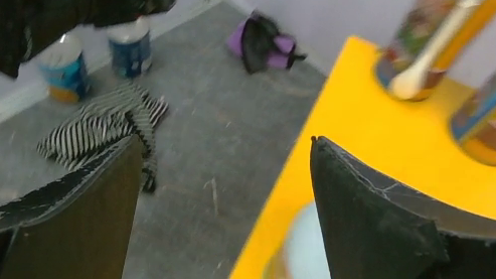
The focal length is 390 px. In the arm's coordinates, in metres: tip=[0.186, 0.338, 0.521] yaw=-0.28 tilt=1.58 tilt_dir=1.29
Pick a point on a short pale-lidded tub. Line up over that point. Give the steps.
Short pale-lidded tub: at (305, 263)
Spot straight below the gripper: below the picture
Offset right in the picture: about 0.050 m
Offset up in the picture: about -0.018 m (measured in the arm's xy plane; from this camera angle, the point appears above the landing spot)
Picture right, in the arm's axes = (cos(yaw), sin(yaw)) = (cos(-0.28), sin(-0.28)) = (0.961, -0.276)
Picture up, in the arm's axes = (-sin(yaw), cos(yaw)) = (0.276, 0.961)
Move = offset right * picture right + offset up * picture up = 0.050 * (0.961, -0.276) + (-0.018) * (0.276, 0.961) = (0.043, -0.031) m
Target = tip + move = (0.186, 0.338) + (0.043, -0.031) = (0.229, 0.307) m
Distance to move = sqrt(0.043^2 + (-0.031)^2) = 0.053 m
Lined up before moving (within 0.02 m)? 0.053 >= 0.02, so no
